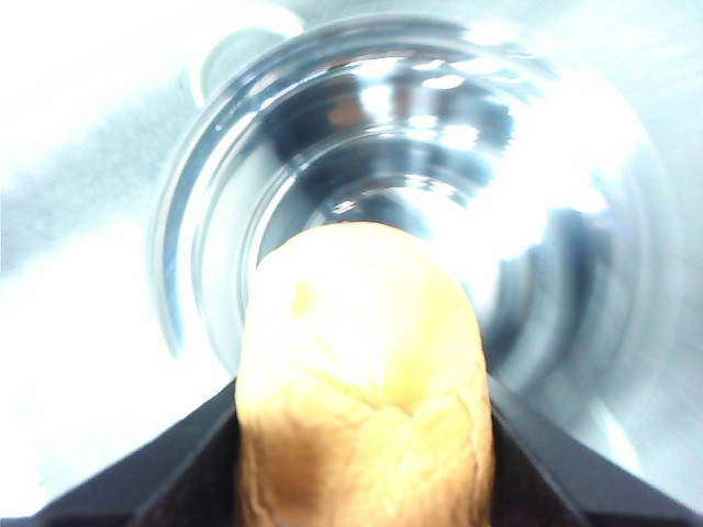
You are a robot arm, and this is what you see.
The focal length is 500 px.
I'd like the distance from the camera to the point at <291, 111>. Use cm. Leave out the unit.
28.4
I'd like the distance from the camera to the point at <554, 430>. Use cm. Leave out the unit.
9.1
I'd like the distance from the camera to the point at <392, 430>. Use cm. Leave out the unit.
8.0
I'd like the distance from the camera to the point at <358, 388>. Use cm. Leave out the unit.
8.0
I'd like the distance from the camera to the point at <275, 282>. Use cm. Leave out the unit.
9.5
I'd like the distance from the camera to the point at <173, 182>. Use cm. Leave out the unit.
27.0
